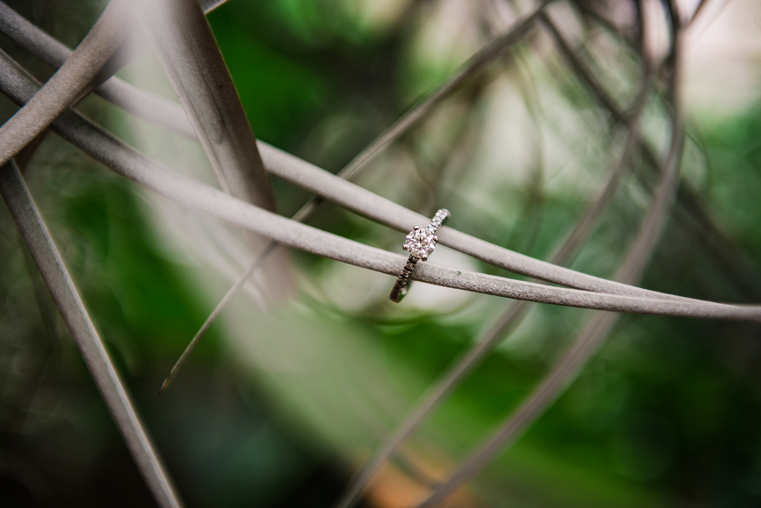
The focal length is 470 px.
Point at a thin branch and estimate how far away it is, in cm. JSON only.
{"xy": [445, 234], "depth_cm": 8.6}
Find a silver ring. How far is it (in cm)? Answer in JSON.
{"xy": [418, 252], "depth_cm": 8.0}
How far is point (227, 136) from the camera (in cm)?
8.0
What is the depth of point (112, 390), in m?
0.09
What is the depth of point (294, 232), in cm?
7.7
